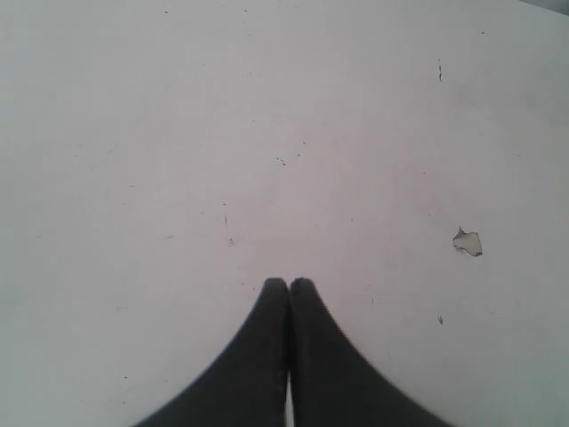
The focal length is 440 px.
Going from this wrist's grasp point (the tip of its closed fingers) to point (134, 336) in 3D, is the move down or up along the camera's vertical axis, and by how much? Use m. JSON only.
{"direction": "down", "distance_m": 0.040}

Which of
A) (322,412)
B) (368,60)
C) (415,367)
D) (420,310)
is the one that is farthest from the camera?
(368,60)

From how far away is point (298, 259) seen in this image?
0.883 feet

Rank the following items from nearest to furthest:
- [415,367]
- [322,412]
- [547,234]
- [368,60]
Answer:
[322,412] → [415,367] → [547,234] → [368,60]

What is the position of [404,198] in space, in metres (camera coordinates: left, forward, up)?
(-0.089, 0.323, -0.004)

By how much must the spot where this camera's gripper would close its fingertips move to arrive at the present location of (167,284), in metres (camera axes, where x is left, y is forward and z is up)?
(0.066, 0.122, -0.018)

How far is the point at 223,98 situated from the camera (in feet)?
1.17

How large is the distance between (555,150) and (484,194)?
115mm

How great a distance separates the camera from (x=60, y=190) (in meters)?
0.27

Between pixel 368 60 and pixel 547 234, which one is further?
pixel 368 60

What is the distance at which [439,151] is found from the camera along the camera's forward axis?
368 mm

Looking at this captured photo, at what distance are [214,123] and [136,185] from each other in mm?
83

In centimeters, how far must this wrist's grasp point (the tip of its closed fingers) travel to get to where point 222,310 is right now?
12.8

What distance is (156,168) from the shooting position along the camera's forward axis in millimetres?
294

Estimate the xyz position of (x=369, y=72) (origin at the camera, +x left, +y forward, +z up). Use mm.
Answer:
(-83, 427, 118)

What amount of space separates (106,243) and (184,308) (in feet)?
0.20

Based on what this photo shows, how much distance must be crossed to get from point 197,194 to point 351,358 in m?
0.22

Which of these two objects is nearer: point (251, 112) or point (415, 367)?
point (415, 367)

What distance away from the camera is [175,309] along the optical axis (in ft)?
0.77

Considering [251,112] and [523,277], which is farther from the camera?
[251,112]

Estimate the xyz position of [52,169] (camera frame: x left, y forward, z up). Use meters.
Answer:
(0.145, 0.277, 0.015)

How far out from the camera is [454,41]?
505 millimetres

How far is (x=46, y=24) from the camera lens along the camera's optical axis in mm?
374

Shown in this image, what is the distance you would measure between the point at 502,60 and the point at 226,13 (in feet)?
1.02

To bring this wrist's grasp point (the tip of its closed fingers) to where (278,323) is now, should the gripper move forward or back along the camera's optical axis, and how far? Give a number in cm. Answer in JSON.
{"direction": "back", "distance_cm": 2.9}

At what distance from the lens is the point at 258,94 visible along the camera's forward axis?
0.37 meters

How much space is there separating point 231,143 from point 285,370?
0.826 feet
